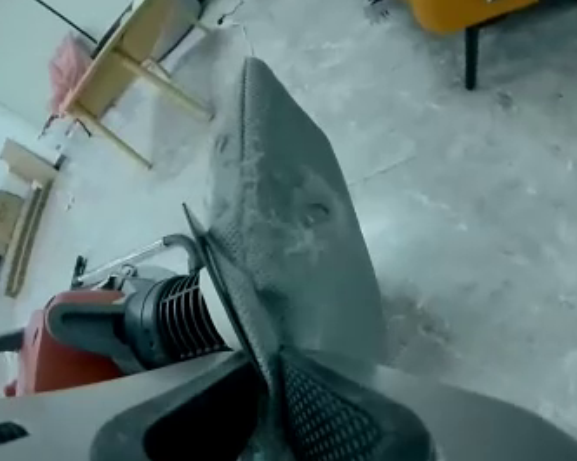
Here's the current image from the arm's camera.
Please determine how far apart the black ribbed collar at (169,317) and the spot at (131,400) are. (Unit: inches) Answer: approx. 2.5 in
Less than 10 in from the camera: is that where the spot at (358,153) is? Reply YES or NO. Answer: NO
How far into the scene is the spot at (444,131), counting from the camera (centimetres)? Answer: approx. 46.9 cm
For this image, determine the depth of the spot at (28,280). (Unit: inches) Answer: approx. 90.6 in
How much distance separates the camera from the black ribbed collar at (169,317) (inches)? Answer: approx. 4.8 in
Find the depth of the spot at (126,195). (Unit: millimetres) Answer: approx. 1173 mm
